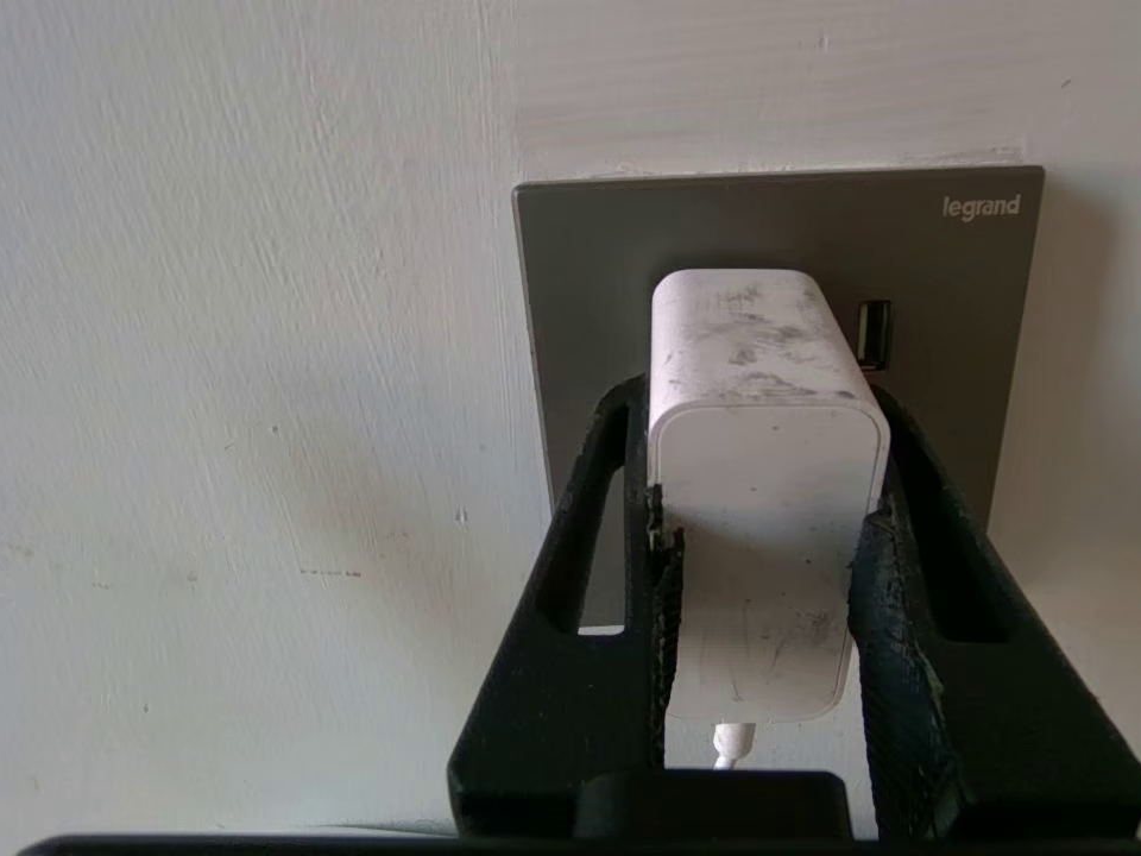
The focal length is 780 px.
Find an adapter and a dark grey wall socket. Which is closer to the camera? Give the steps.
Adapter: at (766, 477), depth ≈ 10.2 cm
Dark grey wall socket: at (586, 275), depth ≈ 13.7 cm
Depths: 10.2 < 13.7
Closer to the camera: adapter
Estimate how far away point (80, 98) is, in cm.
13.2
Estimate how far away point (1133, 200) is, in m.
0.140
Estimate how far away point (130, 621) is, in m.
0.175
